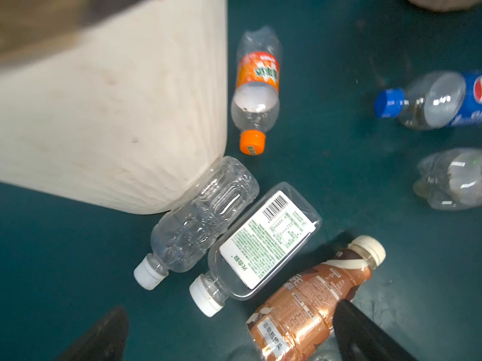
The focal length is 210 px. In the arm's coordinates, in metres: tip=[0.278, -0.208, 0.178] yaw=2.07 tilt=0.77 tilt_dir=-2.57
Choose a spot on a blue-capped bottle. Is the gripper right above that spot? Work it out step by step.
Blue-capped bottle: pixel (446, 98)
Going straight down, the gripper lands at: (232, 285)
Gap right in the image ≈ 0.246 m
Gap up in the image ≈ 0.184 m
Image right, in the arm's axes = (cos(yaw), sin(yaw)) = (cos(2.07), sin(2.07)) = (-0.479, 0.878)
Image up, in the arm's axes = (-sin(yaw), cos(yaw)) = (-0.878, -0.479)
Move = gap right × image right + gap up × image up = 0.246 × (-0.479, 0.878) + 0.184 × (-0.878, -0.479) = (-0.279, 0.128) m
Target = tip + move = (0.278, -0.208) + (-0.279, 0.128) = (-0.001, -0.080) m
Length of the move = √((-0.279)² + 0.128²) = 0.307 m
Lined up (within 0.02 m)? 0.307 ≥ 0.02, so no
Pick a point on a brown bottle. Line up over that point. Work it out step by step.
Brown bottle: pixel (289, 325)
Going straight down, the gripper lands at: (232, 285)
Gap right in the image ≈ 0.052 m
Gap up in the image ≈ -0.030 m
Image right, in the arm's axes = (cos(yaw), sin(yaw)) = (cos(2.07), sin(2.07)) = (-0.479, 0.878)
Image up, in the arm's axes = (-sin(yaw), cos(yaw)) = (-0.878, -0.479)
Move = gap right × image right + gap up × image up = 0.052 × (-0.479, 0.878) + (-0.030) × (-0.878, -0.479) = (0.001, 0.060) m
Target = tip + move = (0.278, -0.208) + (0.001, 0.060) = (0.279, -0.148) m
Length of the move = √(0.001² + 0.060²) = 0.060 m
Lined up to begin with (within 0.02 m)? 0.060 ≥ 0.02, so no
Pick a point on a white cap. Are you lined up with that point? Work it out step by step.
White cap: pixel (208, 305)
Going straight down, the gripper lands at: (232, 285)
Gap right in the image ≈ -0.023 m
Gap up in the image ≈ -0.018 m
Image right, in the arm's axes = (cos(yaw), sin(yaw)) = (cos(2.07), sin(2.07)) = (-0.479, 0.878)
Image up, in the arm's axes = (-sin(yaw), cos(yaw)) = (-0.878, -0.479)
Move = gap right × image right + gap up × image up = -0.023 × (-0.479, 0.878) + (-0.018) × (-0.878, -0.479) = (0.027, -0.012) m
Target = tip + move = (0.278, -0.208) + (0.027, -0.012) = (0.305, -0.220) m
Length of the move = √(0.027² + (-0.012)²) = 0.030 m
Lined up (within 0.02 m)? 0.030 ≥ 0.02, so no
